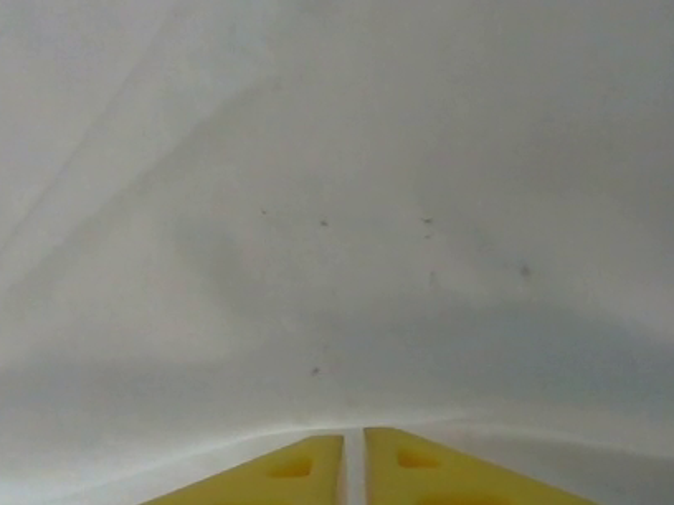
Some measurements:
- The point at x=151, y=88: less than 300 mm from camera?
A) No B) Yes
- B
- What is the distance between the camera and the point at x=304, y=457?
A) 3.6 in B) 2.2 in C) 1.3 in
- A
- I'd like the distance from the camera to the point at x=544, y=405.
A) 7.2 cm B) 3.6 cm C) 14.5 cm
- C
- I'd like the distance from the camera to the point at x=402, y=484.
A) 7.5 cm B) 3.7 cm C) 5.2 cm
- A
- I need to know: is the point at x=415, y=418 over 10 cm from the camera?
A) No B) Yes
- B
